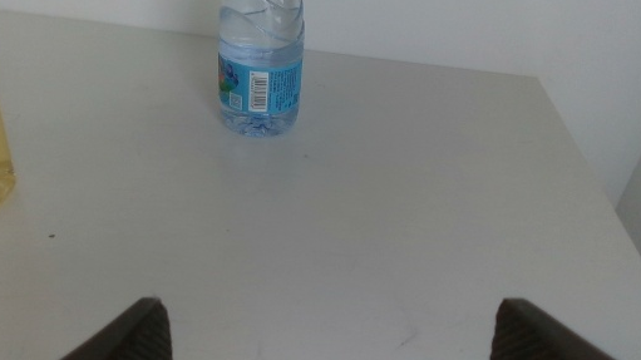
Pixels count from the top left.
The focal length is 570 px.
Work out how far the point at (191, 89) is from the camera's viewpoint.

~51.3 cm.

So how far away from us is the point at (235, 271) in this picture?

~32.3 cm.

Which is closer: the point at (499, 102), the point at (508, 187)?

The point at (508, 187).

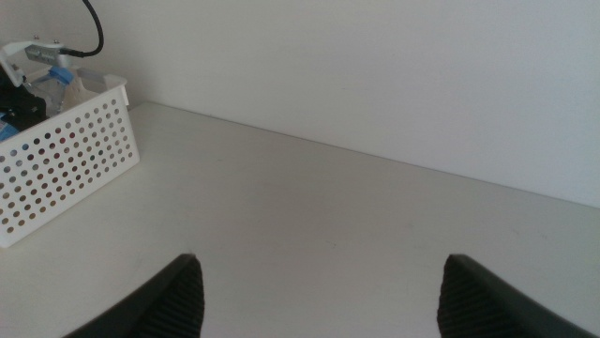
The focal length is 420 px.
Work out how far the point at (412, 203) is from the camera's viewpoint.

~59.7 cm.

So how far away from us is the point at (547, 59) in this picture?

~49.7 cm.

Which is closer: the point at (514, 68), the point at (146, 110)?

The point at (514, 68).

